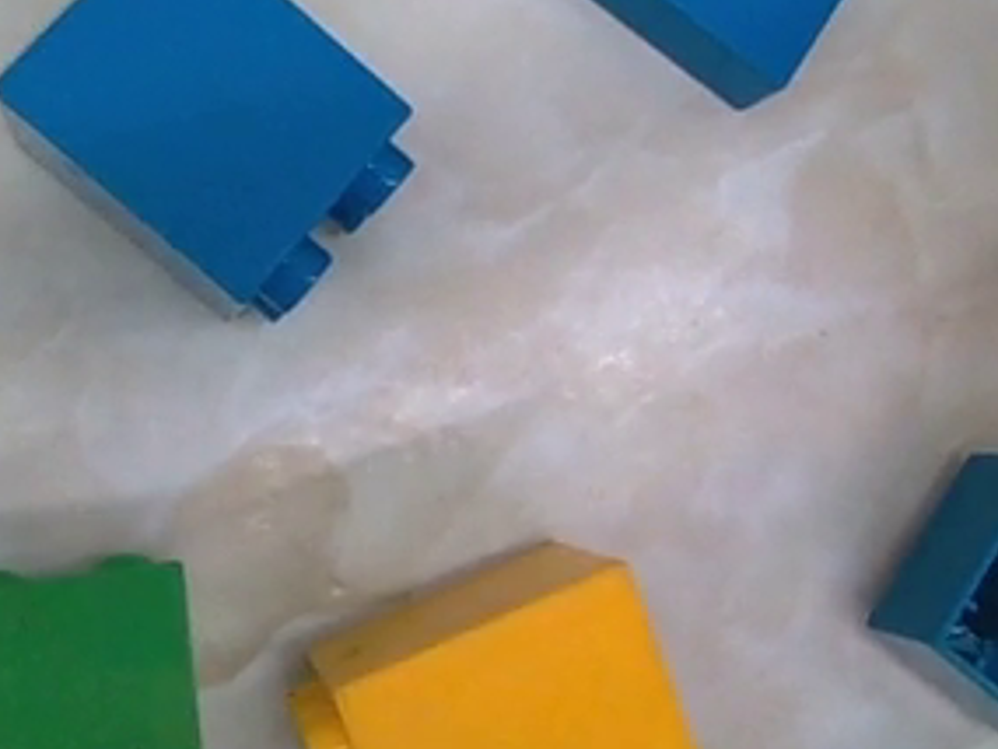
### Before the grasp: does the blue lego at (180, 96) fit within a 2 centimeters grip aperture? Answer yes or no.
No.

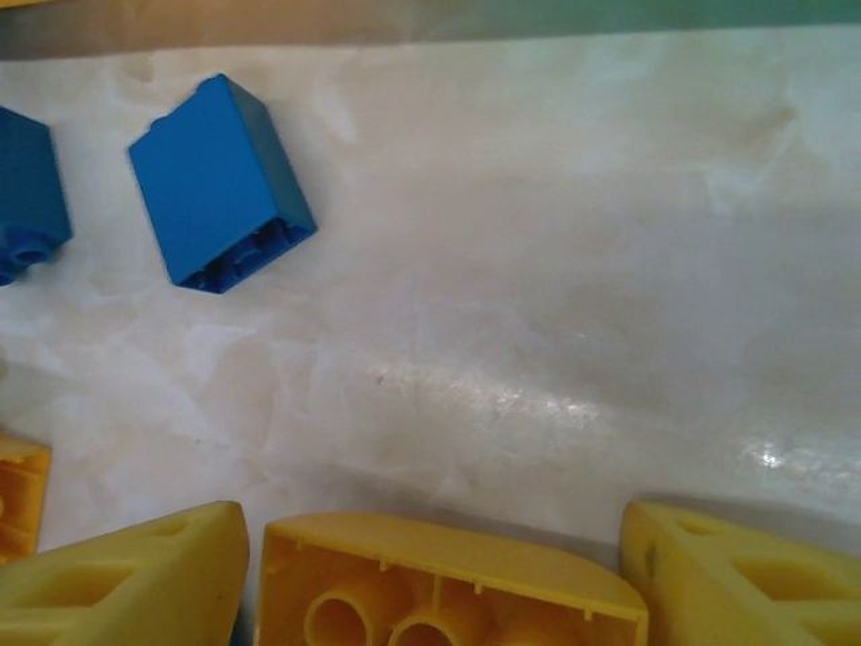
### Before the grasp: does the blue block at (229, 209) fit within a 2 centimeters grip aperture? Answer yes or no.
No.

